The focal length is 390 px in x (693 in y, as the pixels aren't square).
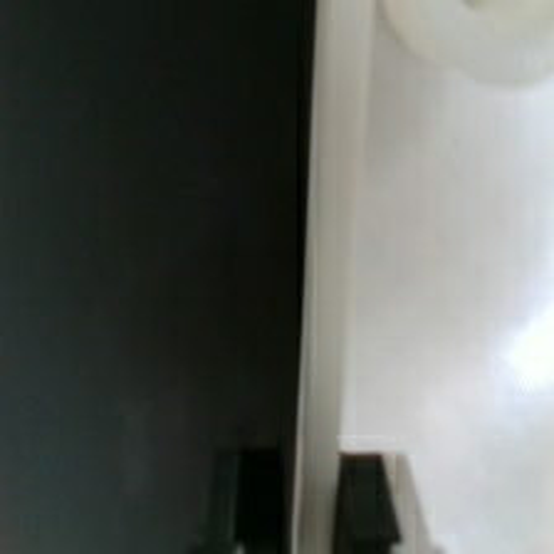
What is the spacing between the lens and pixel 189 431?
0.107m

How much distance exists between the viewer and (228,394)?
4.08 inches

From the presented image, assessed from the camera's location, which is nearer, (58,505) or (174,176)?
(174,176)

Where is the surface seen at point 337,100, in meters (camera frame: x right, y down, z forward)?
(0.015, -0.025, 0.102)

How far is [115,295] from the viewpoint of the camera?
10.0cm

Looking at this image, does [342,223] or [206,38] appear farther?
[342,223]

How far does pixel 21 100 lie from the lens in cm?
9.1

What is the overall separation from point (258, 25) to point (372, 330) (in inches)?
2.20

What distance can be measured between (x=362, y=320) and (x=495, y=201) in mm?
38

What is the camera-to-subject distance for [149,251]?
9.7cm

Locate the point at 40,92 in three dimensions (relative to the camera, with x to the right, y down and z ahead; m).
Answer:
(-0.055, -0.023, 0.091)

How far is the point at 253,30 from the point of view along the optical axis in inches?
3.34

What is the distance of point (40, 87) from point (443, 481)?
0.398ft

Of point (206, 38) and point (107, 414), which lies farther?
point (107, 414)

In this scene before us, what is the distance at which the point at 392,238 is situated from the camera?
0.106 meters

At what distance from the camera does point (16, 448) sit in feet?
0.366

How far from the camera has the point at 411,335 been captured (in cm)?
11.0

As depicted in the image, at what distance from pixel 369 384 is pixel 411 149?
39 millimetres

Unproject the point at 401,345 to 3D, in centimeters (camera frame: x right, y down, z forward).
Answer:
(3.4, 1.1, 11.0)

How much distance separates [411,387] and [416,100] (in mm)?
45

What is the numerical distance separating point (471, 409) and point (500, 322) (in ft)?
0.053
